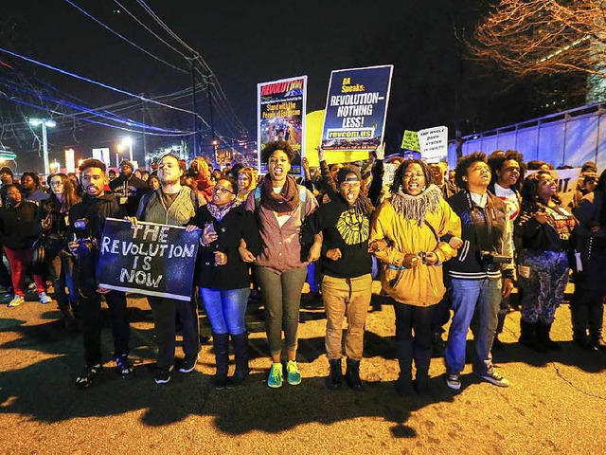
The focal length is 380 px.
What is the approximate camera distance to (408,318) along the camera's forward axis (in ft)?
11.4

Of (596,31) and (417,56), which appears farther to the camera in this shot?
(417,56)

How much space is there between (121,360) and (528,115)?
2750 cm

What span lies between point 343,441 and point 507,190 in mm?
3389

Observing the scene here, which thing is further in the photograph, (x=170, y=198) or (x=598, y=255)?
(x=598, y=255)

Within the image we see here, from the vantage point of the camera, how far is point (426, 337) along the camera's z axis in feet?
11.4

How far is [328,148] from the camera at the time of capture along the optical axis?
669cm

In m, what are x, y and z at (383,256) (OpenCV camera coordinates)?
(0.71, 0.26, 3.36)

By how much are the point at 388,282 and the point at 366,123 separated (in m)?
3.65

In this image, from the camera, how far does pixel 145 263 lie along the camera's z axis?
377 cm

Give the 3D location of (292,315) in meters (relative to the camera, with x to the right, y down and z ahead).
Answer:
(-0.11, 0.89, 3.82)

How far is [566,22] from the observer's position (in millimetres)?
7426

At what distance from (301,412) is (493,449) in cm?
154

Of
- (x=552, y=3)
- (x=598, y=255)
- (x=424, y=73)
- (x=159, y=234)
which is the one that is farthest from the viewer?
(x=424, y=73)

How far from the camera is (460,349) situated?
366 cm

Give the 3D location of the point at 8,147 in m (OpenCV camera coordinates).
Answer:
(-26.74, -7.25, 34.16)

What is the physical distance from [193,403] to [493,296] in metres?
3.02

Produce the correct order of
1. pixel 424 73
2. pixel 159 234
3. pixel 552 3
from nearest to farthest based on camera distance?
pixel 159 234 < pixel 552 3 < pixel 424 73

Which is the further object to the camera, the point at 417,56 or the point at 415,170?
the point at 417,56

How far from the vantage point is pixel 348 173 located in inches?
138

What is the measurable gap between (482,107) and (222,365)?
29756 millimetres

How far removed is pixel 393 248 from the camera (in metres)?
3.44

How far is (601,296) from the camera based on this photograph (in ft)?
14.8
